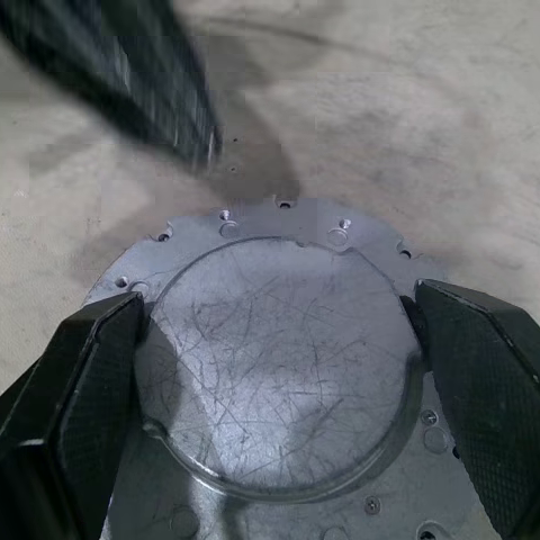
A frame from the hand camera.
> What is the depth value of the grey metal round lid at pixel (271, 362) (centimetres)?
9.5 centimetres
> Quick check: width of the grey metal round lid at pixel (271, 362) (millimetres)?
55 millimetres
